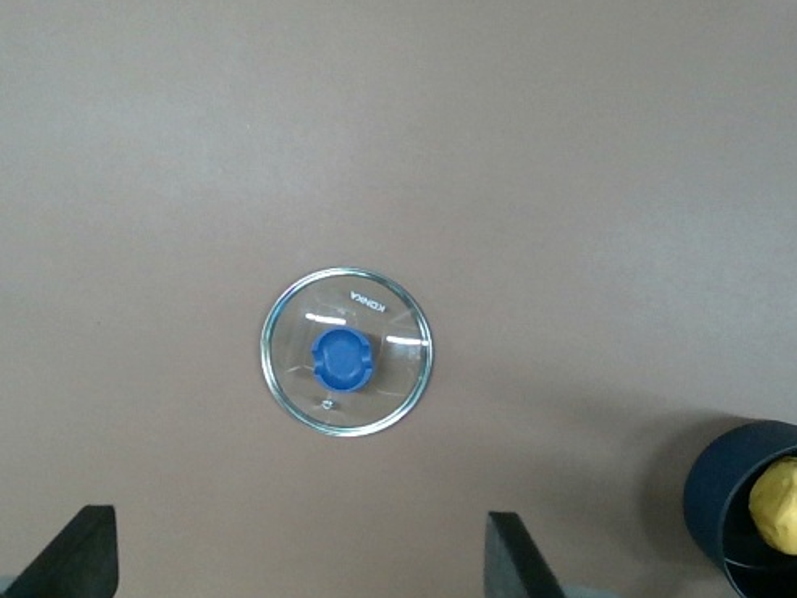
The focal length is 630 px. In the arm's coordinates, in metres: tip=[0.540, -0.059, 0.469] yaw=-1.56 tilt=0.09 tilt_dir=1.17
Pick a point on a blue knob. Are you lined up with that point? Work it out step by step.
Blue knob: at (341, 351)
Where the gripper would land: (366, 353)
Gap right in the image ≈ -0.023 m
Gap up in the image ≈ 0.002 m
Image right, in the arm's axes = (cos(yaw), sin(yaw)) = (cos(-1.56), sin(-1.56)) = (0.011, -1.000)
Image up, in the arm's axes = (-sin(yaw), cos(yaw)) = (1.000, 0.011)
Move = gap right * image right + gap up * image up = -0.023 * (0.011, -1.000) + 0.002 * (1.000, 0.011) = (0.002, 0.023) m
New position = tip + move = (0.540, -0.059) + (0.002, 0.023) = (0.542, -0.036) m
Distance to move = sqrt(0.002^2 + 0.023^2) = 0.023 m
Lined up (within 0.02 m)? 0.023 >= 0.02, so no
